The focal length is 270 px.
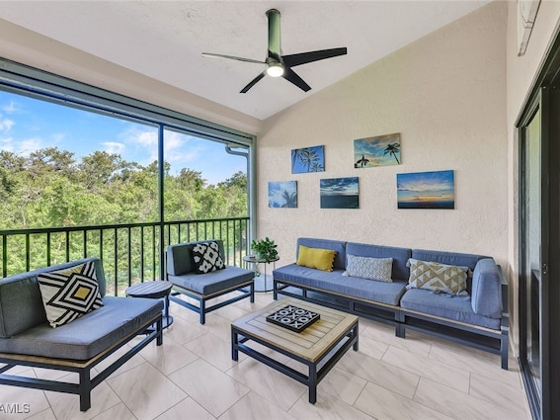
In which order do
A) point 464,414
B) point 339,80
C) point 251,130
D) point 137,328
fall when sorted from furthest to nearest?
point 251,130, point 339,80, point 137,328, point 464,414

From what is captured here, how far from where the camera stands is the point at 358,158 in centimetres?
378

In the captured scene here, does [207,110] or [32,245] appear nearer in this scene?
[32,245]

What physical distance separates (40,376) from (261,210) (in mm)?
3500

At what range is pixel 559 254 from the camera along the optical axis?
1.41 meters

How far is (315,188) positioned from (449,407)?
3.03 m

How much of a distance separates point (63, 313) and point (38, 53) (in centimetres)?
233

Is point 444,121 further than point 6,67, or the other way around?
point 444,121

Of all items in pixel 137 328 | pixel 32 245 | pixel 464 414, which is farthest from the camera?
pixel 32 245

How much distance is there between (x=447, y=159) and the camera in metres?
3.12

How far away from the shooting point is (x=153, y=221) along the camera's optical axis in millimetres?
3636

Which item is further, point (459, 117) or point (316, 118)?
point (316, 118)

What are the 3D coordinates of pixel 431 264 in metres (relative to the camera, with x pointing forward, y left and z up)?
(2.93, -1.65, -0.59)

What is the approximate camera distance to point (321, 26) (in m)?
2.82

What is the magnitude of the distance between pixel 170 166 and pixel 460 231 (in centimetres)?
385

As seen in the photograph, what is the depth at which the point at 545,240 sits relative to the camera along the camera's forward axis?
1.46m

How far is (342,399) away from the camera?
6.10 feet

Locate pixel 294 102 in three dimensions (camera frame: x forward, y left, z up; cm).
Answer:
(438, -24, 177)

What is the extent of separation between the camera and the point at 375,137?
142 inches

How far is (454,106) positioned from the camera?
307cm

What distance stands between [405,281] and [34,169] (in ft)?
14.2

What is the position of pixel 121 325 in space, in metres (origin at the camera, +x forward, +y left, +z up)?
(2.02, 1.21, -0.88)

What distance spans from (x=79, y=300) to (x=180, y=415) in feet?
4.09
